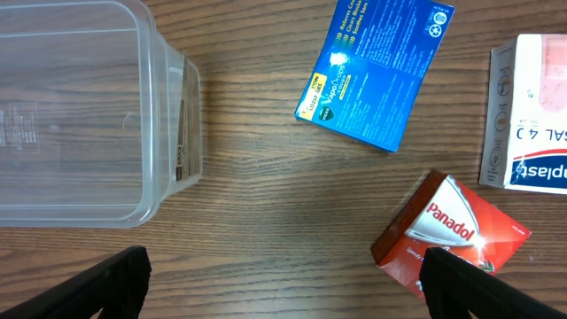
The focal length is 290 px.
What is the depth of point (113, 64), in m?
0.267
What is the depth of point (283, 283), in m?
0.259
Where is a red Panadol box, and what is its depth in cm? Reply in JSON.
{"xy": [447, 220], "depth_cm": 20.9}
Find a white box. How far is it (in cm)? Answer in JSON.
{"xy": [524, 159], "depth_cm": 19.4}
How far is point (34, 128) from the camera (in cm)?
28.1
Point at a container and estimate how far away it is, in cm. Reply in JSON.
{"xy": [101, 155], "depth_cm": 27.4}
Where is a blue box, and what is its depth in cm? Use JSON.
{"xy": [386, 32], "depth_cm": 20.9}
